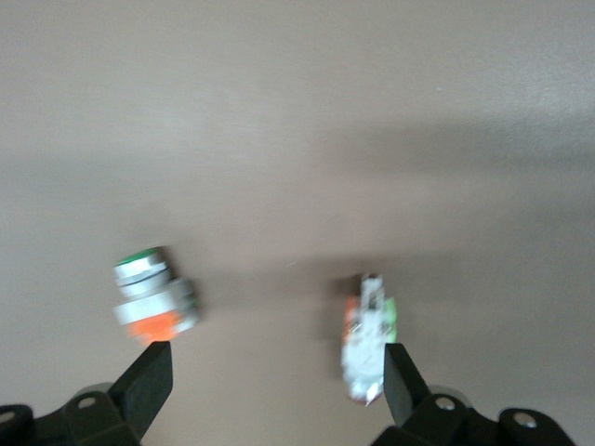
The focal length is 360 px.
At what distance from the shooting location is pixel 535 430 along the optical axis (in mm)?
91

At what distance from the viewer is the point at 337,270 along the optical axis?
0.835ft

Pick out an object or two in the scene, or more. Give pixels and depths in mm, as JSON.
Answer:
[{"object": "red button", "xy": [152, 295], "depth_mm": 245}]

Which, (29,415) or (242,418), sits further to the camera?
(242,418)

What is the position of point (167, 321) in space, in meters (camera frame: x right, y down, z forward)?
(-0.092, 0.065, 0.248)

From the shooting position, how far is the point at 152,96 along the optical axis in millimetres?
237

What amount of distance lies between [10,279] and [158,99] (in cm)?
19.2

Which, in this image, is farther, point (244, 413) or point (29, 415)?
point (244, 413)

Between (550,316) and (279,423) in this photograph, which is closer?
(550,316)

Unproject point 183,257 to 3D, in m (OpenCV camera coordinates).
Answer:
(-0.086, 0.023, 0.264)

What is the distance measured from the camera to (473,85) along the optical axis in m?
0.216

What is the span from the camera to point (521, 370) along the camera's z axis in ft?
0.846

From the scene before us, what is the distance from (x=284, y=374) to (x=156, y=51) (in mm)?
247

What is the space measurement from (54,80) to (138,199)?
0.313 feet

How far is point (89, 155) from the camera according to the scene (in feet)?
0.827

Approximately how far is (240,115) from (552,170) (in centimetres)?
20.0

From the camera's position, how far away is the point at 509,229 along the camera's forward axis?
0.234 meters

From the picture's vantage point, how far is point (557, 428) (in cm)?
9.3
